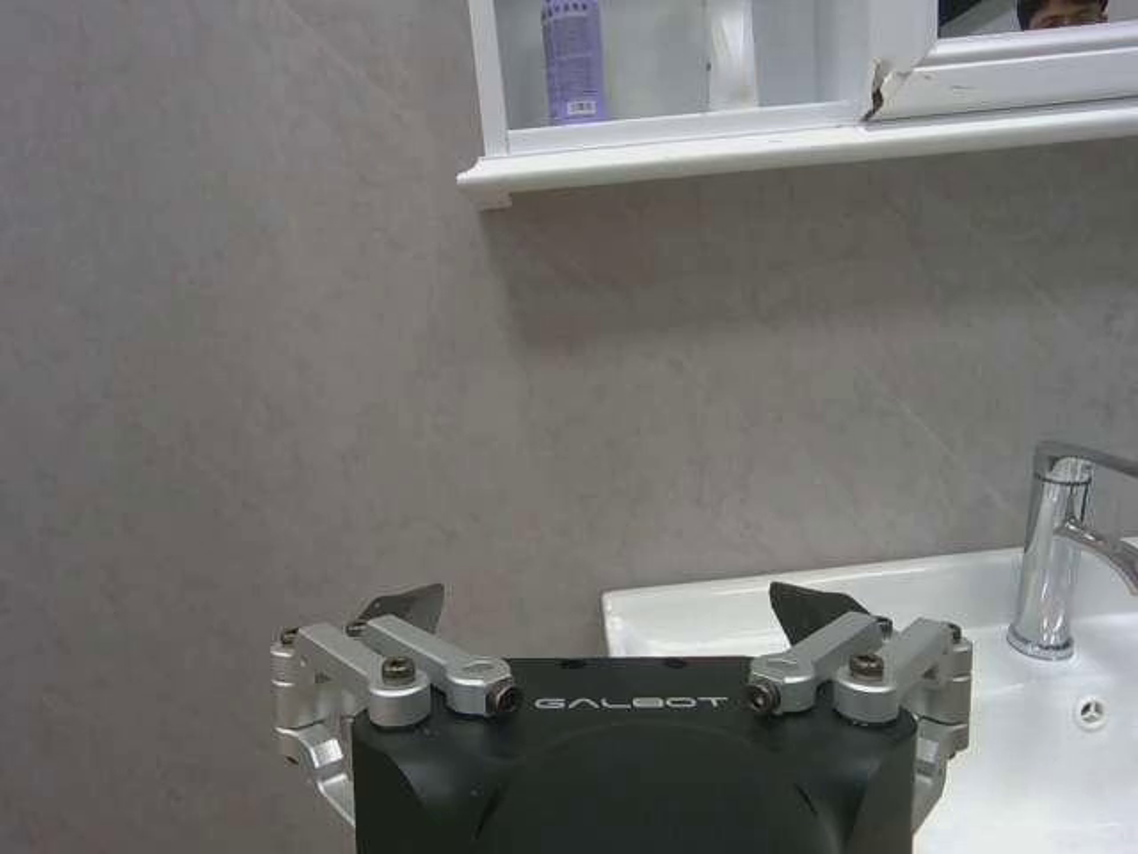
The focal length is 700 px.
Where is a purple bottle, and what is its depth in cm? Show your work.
Position in the image: (573, 59)
Edge pixels: (546, 63), (601, 59)
Apparent size = √((601 - 546)² + (63 - 59)²) = 55 px
Actual size ≈ 4.1 cm
Distance = focal length × actual size / apparent size = 700 × 4.1 / 55 = 52.2 cm
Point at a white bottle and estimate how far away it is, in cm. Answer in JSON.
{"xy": [731, 52], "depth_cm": 51.2}
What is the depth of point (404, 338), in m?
0.633
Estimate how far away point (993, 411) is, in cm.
66.3
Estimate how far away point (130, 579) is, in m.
0.673
